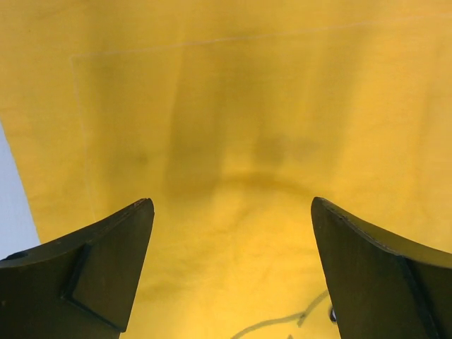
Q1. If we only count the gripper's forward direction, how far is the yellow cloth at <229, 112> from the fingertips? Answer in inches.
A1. 2.0 in in the pointing direction.

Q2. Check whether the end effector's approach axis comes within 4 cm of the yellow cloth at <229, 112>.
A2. Yes

